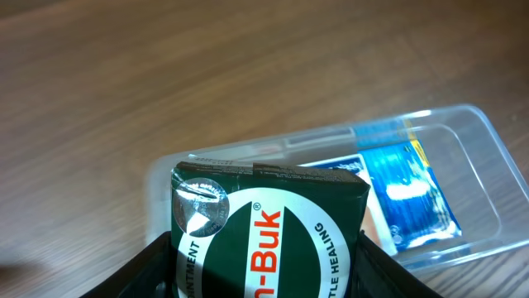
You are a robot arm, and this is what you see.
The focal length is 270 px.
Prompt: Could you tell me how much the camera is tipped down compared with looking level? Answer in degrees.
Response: 68

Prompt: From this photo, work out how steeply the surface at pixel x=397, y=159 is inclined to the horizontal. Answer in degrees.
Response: 2

